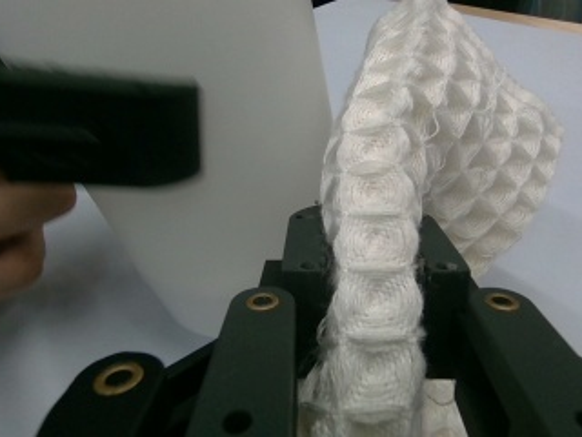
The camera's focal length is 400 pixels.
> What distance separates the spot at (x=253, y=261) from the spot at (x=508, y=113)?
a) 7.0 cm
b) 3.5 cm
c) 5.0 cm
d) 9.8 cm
d)
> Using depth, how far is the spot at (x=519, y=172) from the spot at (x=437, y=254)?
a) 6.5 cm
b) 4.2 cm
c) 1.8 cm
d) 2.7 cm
a)
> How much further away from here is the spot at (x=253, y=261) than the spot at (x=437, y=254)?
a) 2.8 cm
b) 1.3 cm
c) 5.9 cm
c)
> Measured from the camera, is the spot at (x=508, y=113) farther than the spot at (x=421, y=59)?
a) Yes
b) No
a)
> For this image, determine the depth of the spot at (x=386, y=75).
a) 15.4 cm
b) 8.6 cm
b)
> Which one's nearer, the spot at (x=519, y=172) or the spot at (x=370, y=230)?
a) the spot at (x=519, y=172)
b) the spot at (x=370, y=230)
b)
